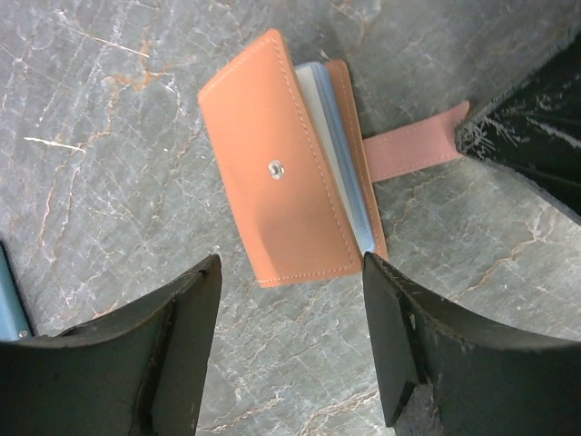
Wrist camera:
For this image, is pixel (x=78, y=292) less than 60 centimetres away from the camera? Yes
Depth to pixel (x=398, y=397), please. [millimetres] Estimated at 99 millimetres.
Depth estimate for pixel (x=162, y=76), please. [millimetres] Close to 217 millimetres.
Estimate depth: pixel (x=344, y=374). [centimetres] Approximately 21.0 centimetres.
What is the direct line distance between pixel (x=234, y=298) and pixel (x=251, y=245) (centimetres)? Straight line: 6.2 centimetres.
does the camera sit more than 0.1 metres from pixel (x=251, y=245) Yes
